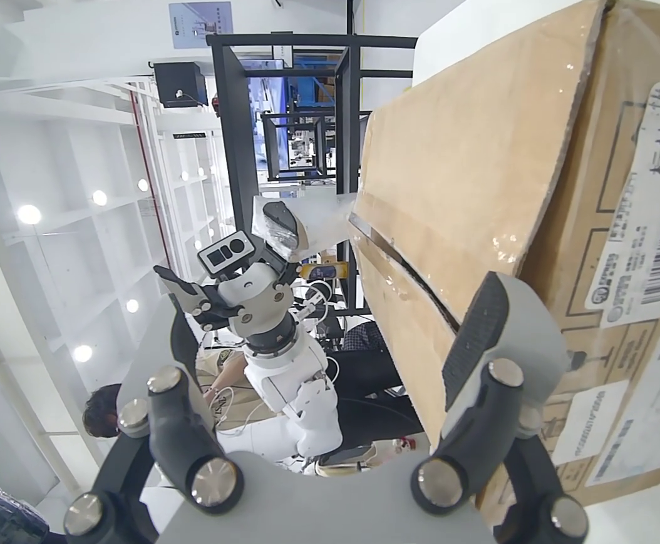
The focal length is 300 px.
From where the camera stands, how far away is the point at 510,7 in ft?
1.01

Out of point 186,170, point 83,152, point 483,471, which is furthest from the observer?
point 186,170

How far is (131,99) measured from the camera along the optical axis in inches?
170.11

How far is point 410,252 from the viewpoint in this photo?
0.19 m

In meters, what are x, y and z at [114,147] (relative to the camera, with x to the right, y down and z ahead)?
(-3.153, -1.760, 4.281)

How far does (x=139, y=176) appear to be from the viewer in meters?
4.76

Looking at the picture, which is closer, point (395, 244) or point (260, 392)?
point (395, 244)

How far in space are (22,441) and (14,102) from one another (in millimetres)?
3644

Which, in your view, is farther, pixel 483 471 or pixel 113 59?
pixel 113 59

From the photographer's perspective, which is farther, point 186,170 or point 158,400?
point 186,170

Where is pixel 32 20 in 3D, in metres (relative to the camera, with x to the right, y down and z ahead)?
(-3.082, -2.602, 2.772)

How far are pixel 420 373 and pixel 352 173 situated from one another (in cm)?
72.2

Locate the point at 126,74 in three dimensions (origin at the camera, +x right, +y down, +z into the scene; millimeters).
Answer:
(-2195, -2084, 3084)

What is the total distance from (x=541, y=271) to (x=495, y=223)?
0.03 m

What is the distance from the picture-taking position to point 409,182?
19.6 centimetres

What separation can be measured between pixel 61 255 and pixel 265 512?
4.79 m

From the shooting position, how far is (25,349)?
120.41 inches

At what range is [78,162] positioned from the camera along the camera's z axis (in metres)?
3.72

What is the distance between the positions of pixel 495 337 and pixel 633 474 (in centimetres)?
14.0

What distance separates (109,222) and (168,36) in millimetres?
2580

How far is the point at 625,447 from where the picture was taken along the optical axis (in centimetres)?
12.5

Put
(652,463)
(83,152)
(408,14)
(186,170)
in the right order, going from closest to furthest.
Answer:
(652,463) → (408,14) → (83,152) → (186,170)

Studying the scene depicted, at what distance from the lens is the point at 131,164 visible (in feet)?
15.03
